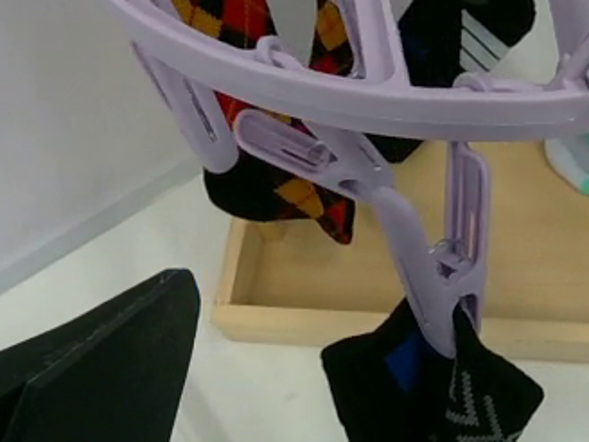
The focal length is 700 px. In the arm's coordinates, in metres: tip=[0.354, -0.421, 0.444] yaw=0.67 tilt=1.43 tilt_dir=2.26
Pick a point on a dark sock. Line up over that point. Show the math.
Dark sock: at (494, 399)
Spot straight below the gripper: (427, 384)
Error right in the image: about 0.019 m
Error up in the image: about -0.008 m
Image right, in the arm's axes = (cos(yaw), sin(yaw)) = (cos(0.67), sin(0.67)) = (0.784, 0.621)
Image up, in the arm's axes = (-sin(yaw), cos(yaw)) = (-0.621, 0.784)
Move = error right * image right + error up * image up = 0.019 * (0.784, 0.621) + (-0.008) * (-0.621, 0.784) = (0.020, 0.006) m
Target = tip + move = (0.354, -0.421) + (0.020, 0.006) = (0.374, -0.415) m
Distance to move = sqrt(0.020^2 + 0.006^2) = 0.021 m
Lined up before moving (within 0.02 m)? 0.021 >= 0.02, so no
